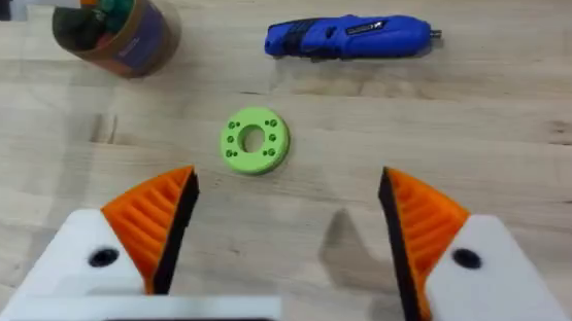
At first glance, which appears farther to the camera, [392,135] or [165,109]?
[165,109]

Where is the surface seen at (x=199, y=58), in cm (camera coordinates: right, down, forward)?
(-13.0, -15.4, 55.7)

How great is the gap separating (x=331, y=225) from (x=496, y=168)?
192 mm

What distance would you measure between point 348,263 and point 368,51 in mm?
255

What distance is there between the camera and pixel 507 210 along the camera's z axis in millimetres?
405

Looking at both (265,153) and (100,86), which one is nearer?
(265,153)

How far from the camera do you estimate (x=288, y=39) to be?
0.484m

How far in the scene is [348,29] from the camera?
0.456m

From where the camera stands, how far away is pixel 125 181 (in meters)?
0.544

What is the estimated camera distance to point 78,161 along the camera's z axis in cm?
57.5

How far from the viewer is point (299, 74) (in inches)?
19.94

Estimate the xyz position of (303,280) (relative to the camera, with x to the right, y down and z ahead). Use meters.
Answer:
(0.020, 0.141, 0.447)

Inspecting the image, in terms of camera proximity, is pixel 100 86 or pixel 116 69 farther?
pixel 100 86

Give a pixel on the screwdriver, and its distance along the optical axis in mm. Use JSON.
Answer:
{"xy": [350, 36], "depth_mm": 454}

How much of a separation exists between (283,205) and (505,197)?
0.246m

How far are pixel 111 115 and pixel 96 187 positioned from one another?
11.3 cm

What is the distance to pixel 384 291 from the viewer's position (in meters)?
0.420

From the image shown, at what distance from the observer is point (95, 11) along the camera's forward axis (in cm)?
52.1
